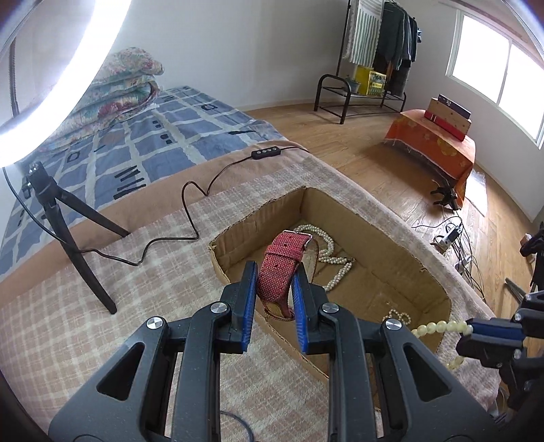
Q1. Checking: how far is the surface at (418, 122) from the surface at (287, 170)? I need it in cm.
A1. 133.5cm.

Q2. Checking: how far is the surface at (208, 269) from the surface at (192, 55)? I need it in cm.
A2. 142.7cm.

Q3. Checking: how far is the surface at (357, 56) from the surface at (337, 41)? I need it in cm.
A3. 46.4cm.

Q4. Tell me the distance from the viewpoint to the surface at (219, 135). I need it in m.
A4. 0.545m.

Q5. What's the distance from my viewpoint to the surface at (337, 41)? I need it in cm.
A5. 152.7cm.

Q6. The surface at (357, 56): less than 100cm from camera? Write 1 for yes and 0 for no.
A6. 0

